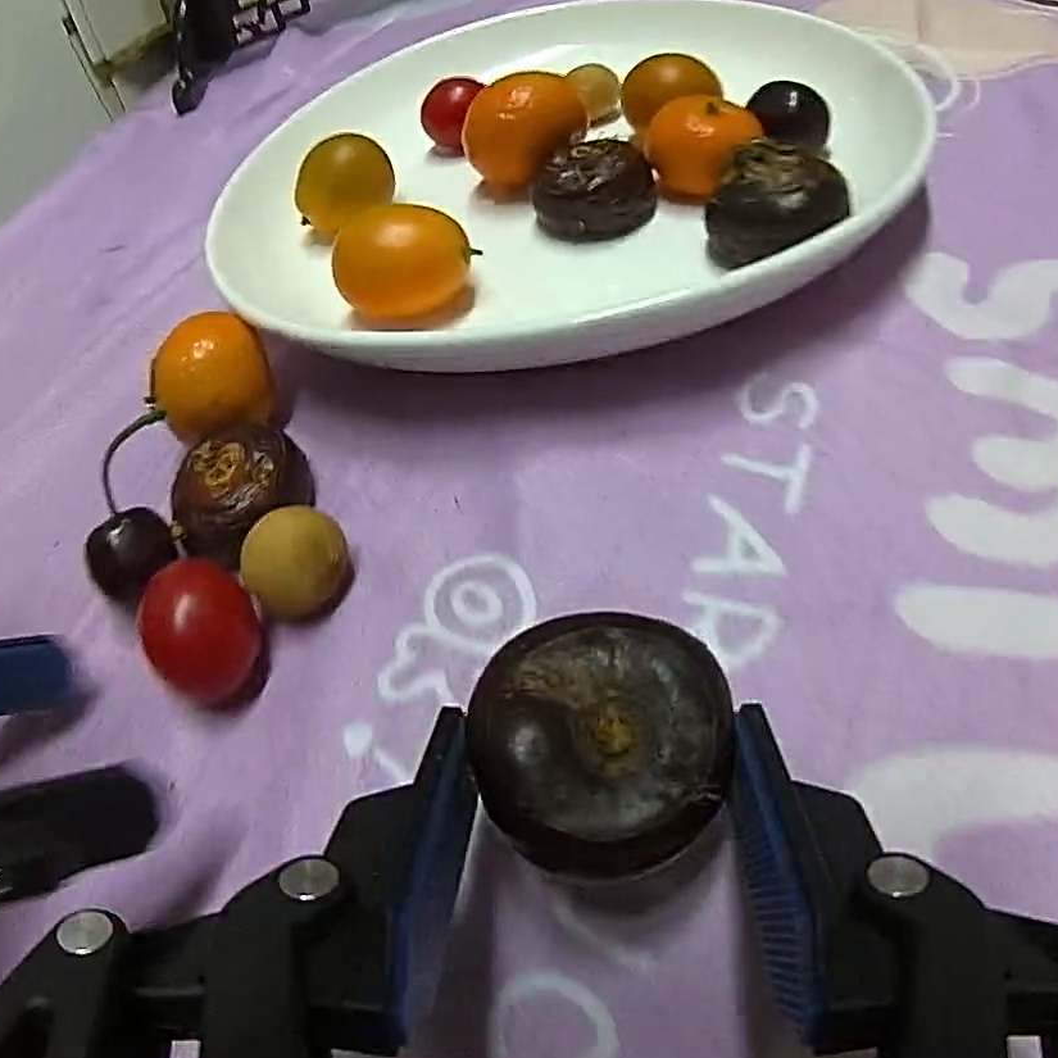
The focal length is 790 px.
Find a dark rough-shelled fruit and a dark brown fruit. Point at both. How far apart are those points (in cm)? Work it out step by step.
Dark rough-shelled fruit: at (600, 720), depth: about 10.7 cm
Dark brown fruit: at (779, 193), depth: about 19.1 cm
Offset in the image plane: about 12.4 cm
Depth offset = 19.1 - 10.7 = 8.4 cm
Straight-line distance = sqrt(offset in the image plane^2 + depth offset^2) = sqrt(12.4^2 + 8.4^2) = 15.0 cm
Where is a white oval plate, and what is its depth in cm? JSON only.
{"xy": [885, 140], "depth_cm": 22.5}
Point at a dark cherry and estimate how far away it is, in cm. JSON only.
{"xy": [793, 112], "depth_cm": 23.0}
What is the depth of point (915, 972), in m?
0.062
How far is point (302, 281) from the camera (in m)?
0.247
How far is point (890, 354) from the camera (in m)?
0.195
